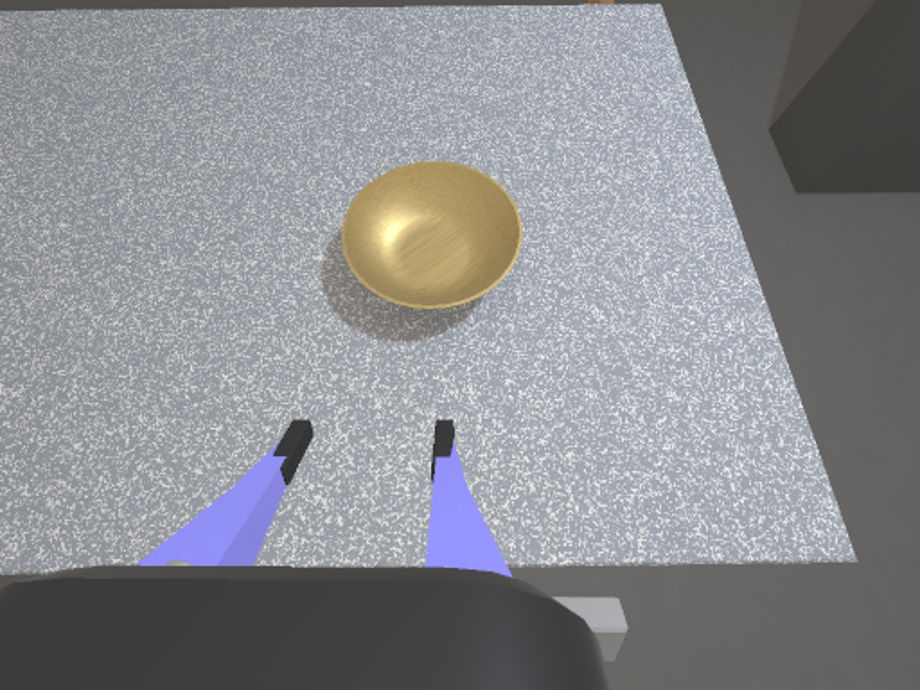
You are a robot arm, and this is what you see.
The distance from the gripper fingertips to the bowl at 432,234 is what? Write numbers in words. twenty-nine centimetres
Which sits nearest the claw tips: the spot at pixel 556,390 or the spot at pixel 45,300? the spot at pixel 556,390
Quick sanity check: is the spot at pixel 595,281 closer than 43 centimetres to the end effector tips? yes
